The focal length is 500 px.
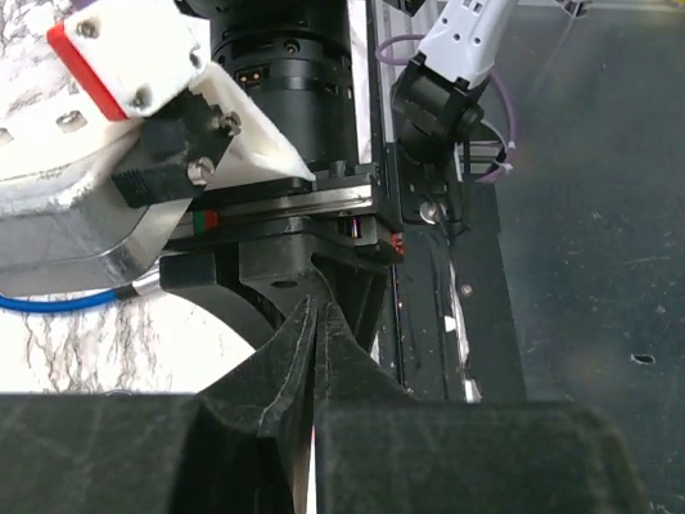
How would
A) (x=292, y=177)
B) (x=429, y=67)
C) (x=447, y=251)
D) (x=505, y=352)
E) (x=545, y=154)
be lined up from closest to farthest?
1. (x=292, y=177)
2. (x=429, y=67)
3. (x=505, y=352)
4. (x=447, y=251)
5. (x=545, y=154)

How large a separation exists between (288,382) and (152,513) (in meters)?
0.057

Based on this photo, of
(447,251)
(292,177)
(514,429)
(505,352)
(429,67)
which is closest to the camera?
(514,429)

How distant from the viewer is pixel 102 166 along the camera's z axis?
9.4 centimetres

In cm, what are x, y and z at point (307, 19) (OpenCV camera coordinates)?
(-1.2, -8.3, 17.5)

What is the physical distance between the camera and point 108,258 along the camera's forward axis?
0.099 meters

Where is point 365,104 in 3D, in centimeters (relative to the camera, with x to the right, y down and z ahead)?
(2.9, -19.4, 64.0)

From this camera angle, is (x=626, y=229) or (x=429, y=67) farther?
(x=626, y=229)

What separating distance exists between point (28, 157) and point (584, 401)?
54.1 cm

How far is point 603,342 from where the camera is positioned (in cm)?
53.6

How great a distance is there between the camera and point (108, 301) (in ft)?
1.665

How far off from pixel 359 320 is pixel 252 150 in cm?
10.0

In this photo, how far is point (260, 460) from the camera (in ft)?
0.160

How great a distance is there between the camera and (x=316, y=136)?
0.174 meters

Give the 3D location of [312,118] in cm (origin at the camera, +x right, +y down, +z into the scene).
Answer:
(-1.0, -4.8, 17.4)

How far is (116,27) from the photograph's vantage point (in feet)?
0.282

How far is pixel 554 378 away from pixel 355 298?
39.0cm

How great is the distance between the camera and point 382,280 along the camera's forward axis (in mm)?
227

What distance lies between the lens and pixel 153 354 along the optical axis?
0.495 meters

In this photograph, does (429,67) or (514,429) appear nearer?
(514,429)

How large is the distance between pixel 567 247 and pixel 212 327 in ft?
1.329

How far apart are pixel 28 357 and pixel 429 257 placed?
16.53 inches

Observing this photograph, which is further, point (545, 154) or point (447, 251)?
point (545, 154)
